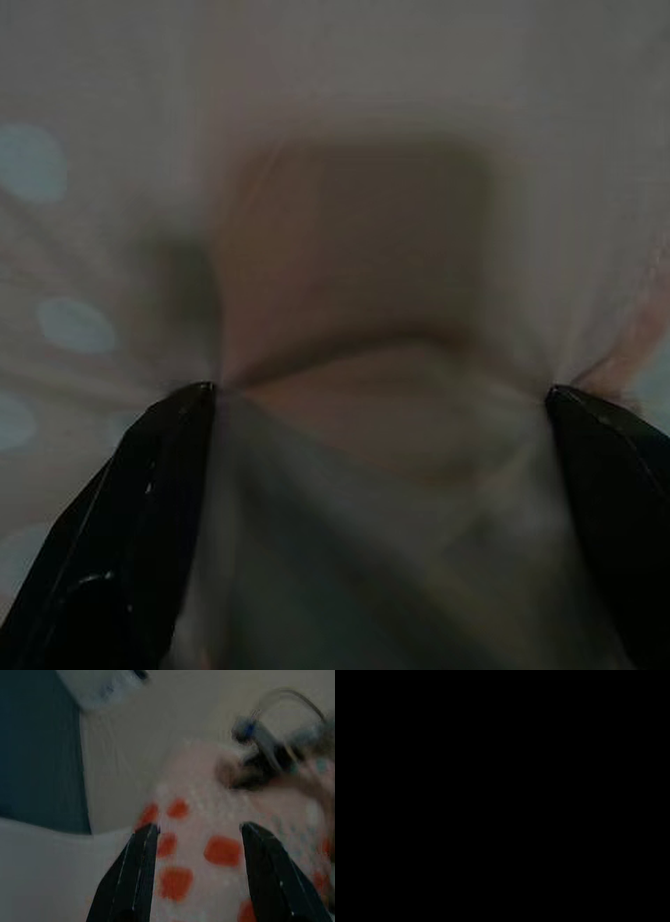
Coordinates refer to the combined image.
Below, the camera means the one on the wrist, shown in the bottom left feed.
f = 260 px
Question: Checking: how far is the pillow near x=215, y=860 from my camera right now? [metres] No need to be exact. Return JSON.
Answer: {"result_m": 0.42}

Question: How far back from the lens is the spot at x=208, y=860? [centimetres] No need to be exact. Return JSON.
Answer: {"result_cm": 42}

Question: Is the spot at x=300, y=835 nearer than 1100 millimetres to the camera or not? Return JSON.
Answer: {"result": true}

